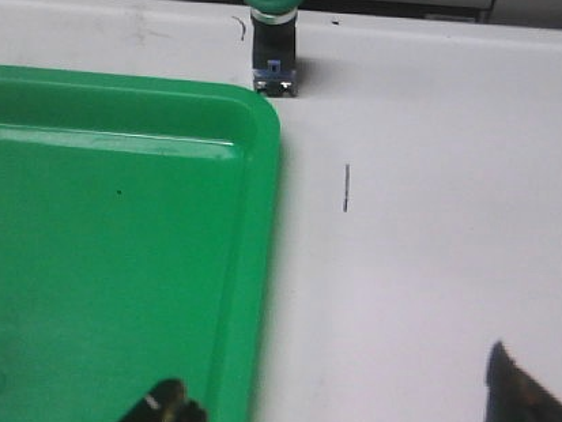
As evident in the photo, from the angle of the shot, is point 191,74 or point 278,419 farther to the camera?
point 191,74

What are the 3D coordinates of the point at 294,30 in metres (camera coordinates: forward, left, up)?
(0.429, -0.009, 0.113)

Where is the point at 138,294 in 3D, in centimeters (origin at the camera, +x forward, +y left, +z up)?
(37.0, 7.8, -4.6)

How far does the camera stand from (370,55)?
489mm

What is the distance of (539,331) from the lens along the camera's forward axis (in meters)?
0.361

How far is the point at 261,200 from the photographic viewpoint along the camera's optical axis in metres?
0.381

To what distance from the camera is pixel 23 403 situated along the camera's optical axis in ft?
1.102

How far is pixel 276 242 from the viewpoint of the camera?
0.393 meters

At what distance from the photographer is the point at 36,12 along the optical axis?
1.663 ft

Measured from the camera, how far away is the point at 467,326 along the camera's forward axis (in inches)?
14.28

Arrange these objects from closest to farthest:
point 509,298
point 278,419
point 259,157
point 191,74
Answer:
point 278,419 < point 509,298 < point 259,157 < point 191,74

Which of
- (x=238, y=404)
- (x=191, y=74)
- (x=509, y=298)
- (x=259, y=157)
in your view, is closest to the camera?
(x=238, y=404)

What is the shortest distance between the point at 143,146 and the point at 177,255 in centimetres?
8.6

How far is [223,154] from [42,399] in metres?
0.178

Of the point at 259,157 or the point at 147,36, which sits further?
the point at 147,36

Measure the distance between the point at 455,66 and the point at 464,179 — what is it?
0.103 m

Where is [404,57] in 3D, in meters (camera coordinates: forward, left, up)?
(0.487, -0.090, 0.111)

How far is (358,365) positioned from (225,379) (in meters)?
0.075

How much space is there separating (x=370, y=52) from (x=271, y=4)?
11.1 centimetres

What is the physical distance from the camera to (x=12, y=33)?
49.4 cm

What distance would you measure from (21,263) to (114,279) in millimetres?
53

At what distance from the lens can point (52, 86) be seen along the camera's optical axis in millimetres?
422

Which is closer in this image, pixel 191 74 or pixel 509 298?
pixel 509 298
